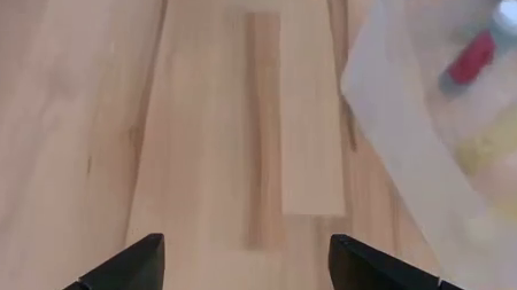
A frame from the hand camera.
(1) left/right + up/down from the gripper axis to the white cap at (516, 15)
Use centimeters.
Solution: 17.8 centimeters to the right, then 7.4 centimeters up
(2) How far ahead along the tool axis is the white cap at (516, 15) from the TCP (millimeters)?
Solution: 160 millimeters
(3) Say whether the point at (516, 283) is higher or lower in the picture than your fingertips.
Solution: lower
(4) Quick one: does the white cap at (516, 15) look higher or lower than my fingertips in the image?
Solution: higher
